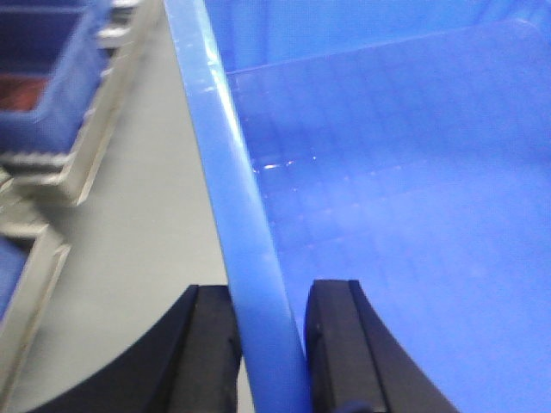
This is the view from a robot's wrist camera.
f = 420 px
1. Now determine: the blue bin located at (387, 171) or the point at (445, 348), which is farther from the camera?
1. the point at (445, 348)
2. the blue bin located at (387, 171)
2. the blue bin located at (387, 171)
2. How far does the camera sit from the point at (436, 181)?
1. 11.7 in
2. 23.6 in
1. 11.7 in
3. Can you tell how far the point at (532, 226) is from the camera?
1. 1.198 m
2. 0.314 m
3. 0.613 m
2. 0.314 m
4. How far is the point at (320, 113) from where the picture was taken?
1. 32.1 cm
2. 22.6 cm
1. 32.1 cm
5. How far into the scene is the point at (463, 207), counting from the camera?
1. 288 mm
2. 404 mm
1. 288 mm
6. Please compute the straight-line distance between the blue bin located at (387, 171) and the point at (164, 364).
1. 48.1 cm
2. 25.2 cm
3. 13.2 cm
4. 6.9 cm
2. 25.2 cm
